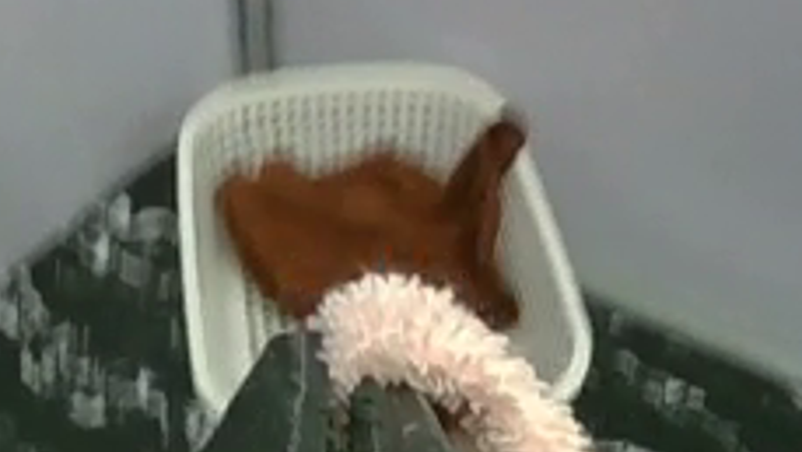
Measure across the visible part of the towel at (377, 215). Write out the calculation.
True size ≈ 19.8 cm
Opposite edges: (218, 210), (498, 220)
Apparent size = √((498 − 218)² + (220 − 210)²) = 280 px
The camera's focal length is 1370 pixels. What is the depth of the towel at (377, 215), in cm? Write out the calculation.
Distance from the camera = focal length × true size ÷ apparent size = 1370 × 19.8 ÷ 280 = 96.9 cm
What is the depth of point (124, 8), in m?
1.00
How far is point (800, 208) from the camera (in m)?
0.93
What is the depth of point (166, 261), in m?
1.01
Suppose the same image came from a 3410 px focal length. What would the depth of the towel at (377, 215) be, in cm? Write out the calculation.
Distance from the camera = focal length × true size ÷ apparent size = 3410 × 19.8 ÷ 280 = 241.1 cm
